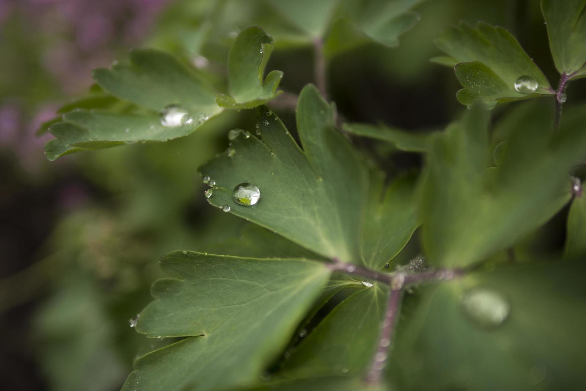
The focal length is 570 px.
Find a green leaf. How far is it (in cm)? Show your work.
Position in the image: (300, 182)
Edge pixels: (240, 135), (397, 251)
Span in the image = sqrt((397 - 240)^2 + (251 - 135)^2) = 195 px
Actual span ≈ 2.3 cm
Depth = focal length * actual span / span in the image = 570 * 2.3 / 195 = 6.7 cm
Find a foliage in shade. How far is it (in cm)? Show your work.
Position in the image: (488, 64)
Edge pixels: (438, 37), (551, 93)
Span in the image = sqrt((551 - 438)^2 + (93 - 37)^2) = 126 px
Actual span ≈ 1.6 cm
Depth = focal length * actual span / span in the image = 570 * 1.6 / 126 = 7.2 cm
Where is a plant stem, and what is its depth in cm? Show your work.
Position in the image: (396, 275)
Edge pixels: (328, 266), (460, 274)
Span in the image = sqrt((460 - 328)^2 + (274 - 266)^2) = 132 px
Actual span ≈ 1.4 cm
Depth = focal length * actual span / span in the image = 570 * 1.4 / 132 = 6.0 cm
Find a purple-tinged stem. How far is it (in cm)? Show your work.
Position in the image: (385, 337)
Edge pixels: (372, 384), (399, 288)
Span in the image = sqrt((399 - 372)^2 + (384 - 288)^2) = 100 px
Actual span ≈ 1.0 cm
Depth = focal length * actual span / span in the image = 570 * 1.0 / 100 = 5.7 cm
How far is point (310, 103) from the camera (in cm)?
6.8
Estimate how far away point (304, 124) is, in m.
0.068
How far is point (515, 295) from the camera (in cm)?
5.6
